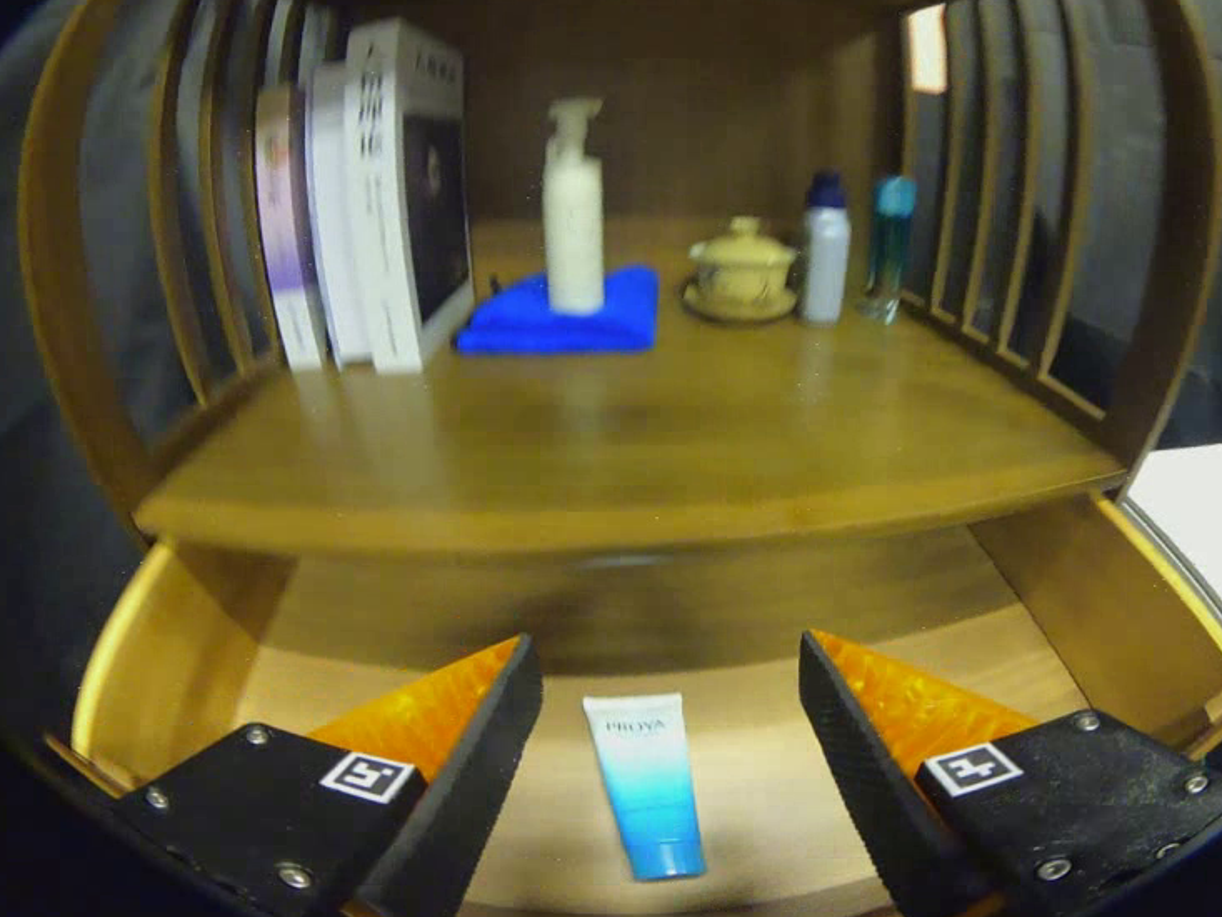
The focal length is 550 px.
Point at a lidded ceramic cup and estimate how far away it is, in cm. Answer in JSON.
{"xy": [744, 269], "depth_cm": 37.2}
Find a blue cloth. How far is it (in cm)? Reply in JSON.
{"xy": [560, 337], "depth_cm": 35.2}
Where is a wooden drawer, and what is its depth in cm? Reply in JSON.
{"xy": [1081, 609], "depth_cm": 22.0}
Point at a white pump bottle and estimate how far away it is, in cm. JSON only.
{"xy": [572, 207], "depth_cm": 34.9}
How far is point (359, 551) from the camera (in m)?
0.187
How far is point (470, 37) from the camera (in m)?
0.343
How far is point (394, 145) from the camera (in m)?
0.255
